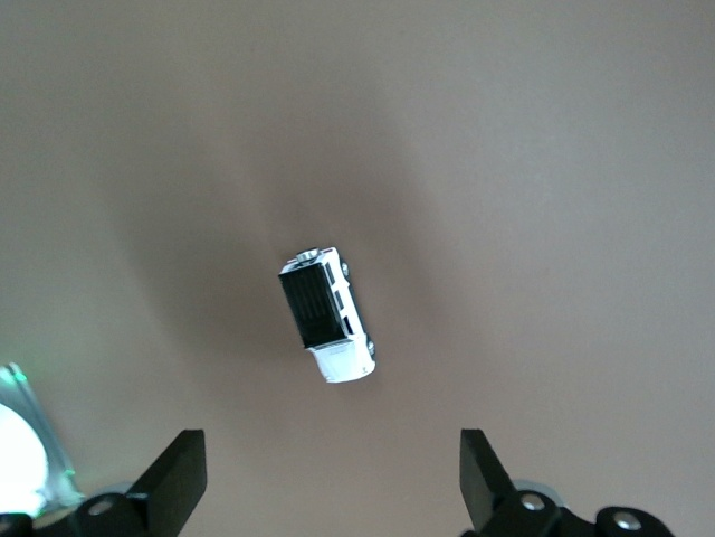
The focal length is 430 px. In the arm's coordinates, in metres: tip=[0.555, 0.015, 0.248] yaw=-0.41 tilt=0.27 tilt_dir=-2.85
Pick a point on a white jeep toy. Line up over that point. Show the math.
White jeep toy: at (314, 279)
Going straight down, the gripper lands at: (404, 272)
Offset right in the image ~ -0.071 m
Offset up in the image ~ 0.005 m
Image right, in the arm's axes = (cos(yaw), sin(yaw)) = (cos(-0.41), sin(-0.41)) = (0.917, -0.399)
Image up, in the arm's axes = (-sin(yaw), cos(yaw)) = (0.399, 0.917)
Move = offset right * image right + offset up * image up = -0.071 * (0.917, -0.399) + 0.005 * (0.399, 0.917) = (-0.063, 0.033) m
New position = tip + move = (0.555, 0.015) + (-0.063, 0.033) = (0.492, 0.048) m
Distance to move = sqrt((-0.063)**2 + 0.033**2) = 0.071 m
Lined up to begin with (within 0.02 m)? 0.071 >= 0.02, so no
